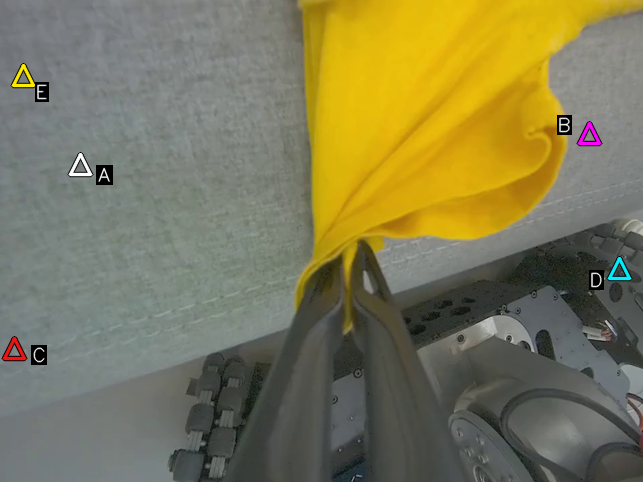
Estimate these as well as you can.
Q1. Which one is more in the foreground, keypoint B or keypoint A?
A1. Between keypoint B and keypoint A, the lens is nearest to keypoint A.

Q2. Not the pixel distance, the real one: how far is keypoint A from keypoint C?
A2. The distance separating keypoint A and keypoint C is roughly 5.6 cm.

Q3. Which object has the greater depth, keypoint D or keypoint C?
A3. For keypoint D versus keypoint C, the deeper object is keypoint D.

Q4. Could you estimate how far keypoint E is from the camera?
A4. From the lens, keypoint E is about 7.4 cm away.

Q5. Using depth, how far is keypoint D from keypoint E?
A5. The distance of keypoint D from keypoint E is about 54.7 cm.

